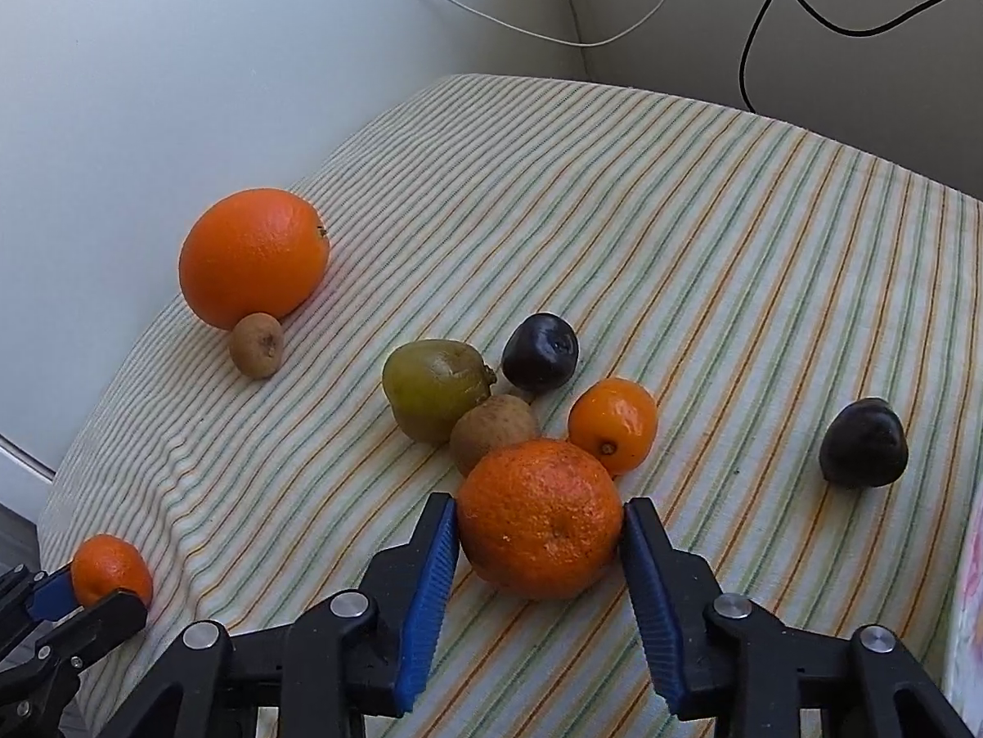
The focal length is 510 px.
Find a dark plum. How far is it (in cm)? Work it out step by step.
Location: (539, 349)
Edge pixels: (512, 384), (570, 326)
Apparent size = sqrt((570 - 512)**2 + (384 - 326)**2) = 82 px
Physical size ~ 2.6 cm
Distance = focal length * physical size / apparent size = 510 * 2.6 / 82 = 16.2 cm
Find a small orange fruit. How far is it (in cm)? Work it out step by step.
Location: (612, 425)
Edge pixels: (582, 394), (649, 450)
Apparent size = sqrt((649 - 582)**2 + (450 - 394)**2) = 87 px
Physical size ~ 2.3 cm
Distance = focal length * physical size / apparent size = 510 * 2.3 / 87 = 13.5 cm
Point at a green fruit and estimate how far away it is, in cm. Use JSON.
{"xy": [435, 387], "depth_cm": 14.4}
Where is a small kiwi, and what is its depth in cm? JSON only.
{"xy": [256, 345], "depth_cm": 18.8}
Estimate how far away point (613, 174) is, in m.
0.215
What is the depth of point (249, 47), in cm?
23.3
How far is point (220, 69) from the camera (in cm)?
22.6
